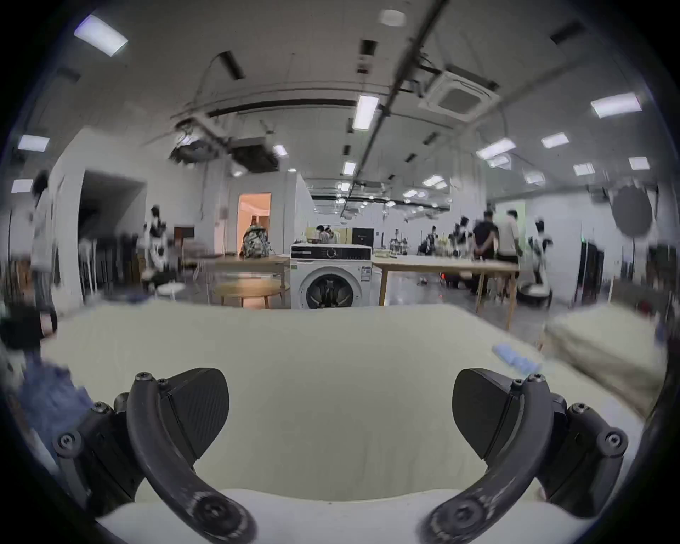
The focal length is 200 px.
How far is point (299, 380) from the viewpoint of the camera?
0.430 meters

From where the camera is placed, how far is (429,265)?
4.730ft

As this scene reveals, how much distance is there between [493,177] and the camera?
6.302 meters

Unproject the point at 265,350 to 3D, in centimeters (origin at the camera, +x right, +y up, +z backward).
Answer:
(-22.7, -23.9, -55.7)

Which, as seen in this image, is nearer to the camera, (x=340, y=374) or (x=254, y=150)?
(x=340, y=374)

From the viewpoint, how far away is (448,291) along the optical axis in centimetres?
367.8

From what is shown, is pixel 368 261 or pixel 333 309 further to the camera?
pixel 368 261

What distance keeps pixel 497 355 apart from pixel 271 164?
6.481 m

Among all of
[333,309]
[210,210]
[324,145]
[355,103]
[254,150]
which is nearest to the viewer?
[333,309]

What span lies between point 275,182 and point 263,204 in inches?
33.05

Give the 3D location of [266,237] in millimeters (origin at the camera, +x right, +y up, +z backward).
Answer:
(-632, 296, -1635)

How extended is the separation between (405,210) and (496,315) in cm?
667.0

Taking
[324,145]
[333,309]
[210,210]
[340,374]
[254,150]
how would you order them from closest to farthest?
1. [340,374]
2. [333,309]
3. [254,150]
4. [210,210]
5. [324,145]

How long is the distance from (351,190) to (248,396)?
8.651 metres

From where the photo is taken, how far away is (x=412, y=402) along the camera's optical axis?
34.8 cm

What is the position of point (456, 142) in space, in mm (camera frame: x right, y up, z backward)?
(3917, 4368, -5114)

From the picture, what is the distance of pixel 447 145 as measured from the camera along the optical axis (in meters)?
5.132

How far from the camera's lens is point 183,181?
4.228m

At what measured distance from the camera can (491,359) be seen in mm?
454

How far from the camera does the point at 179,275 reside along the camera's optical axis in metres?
4.171

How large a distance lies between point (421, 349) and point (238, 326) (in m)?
0.663

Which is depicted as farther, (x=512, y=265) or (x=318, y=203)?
(x=318, y=203)

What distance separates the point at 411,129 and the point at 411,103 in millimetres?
1552
